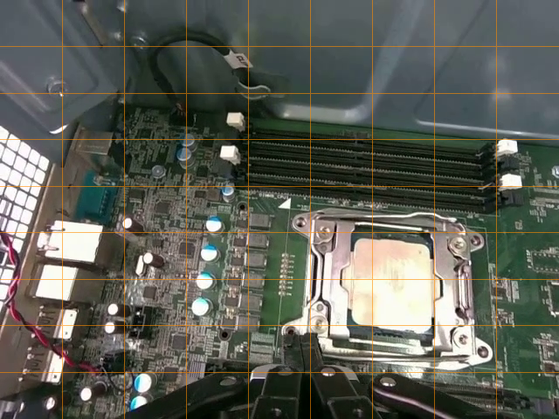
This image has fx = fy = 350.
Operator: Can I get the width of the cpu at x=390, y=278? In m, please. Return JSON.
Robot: {"result_m": 0.04}
